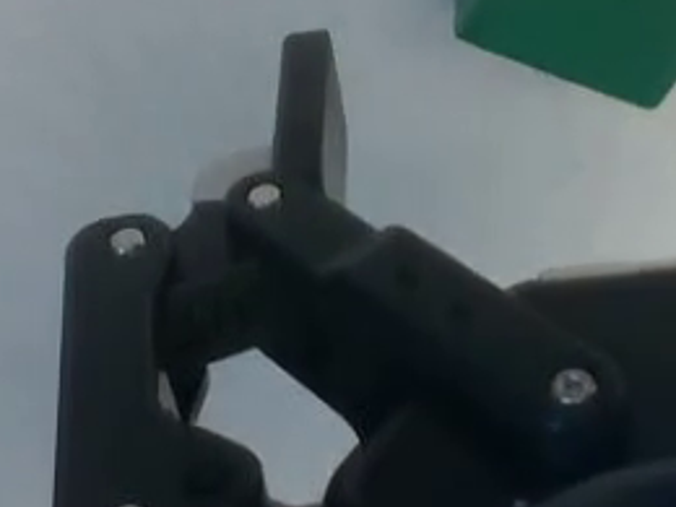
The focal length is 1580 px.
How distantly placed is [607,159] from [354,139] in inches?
2.66

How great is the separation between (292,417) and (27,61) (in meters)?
0.148

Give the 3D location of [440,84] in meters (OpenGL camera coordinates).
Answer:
(0.027, 0.044, -0.407)

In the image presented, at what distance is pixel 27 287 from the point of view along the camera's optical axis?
47.5cm

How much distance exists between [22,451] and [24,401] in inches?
0.97

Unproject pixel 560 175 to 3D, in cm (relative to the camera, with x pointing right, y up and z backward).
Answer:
(6.0, 2.1, -42.4)

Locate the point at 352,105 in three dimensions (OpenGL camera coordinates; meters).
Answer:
(0.004, 0.039, -0.415)

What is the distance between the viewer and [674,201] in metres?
0.426

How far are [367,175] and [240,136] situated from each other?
3.6cm

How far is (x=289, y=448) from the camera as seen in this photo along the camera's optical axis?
0.513m

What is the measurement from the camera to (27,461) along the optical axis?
20.96 inches

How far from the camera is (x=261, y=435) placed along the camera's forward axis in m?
0.508

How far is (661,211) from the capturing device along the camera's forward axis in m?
0.430

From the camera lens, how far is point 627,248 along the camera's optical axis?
0.440 metres

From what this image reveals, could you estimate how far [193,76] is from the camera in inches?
16.33

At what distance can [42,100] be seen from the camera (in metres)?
0.426
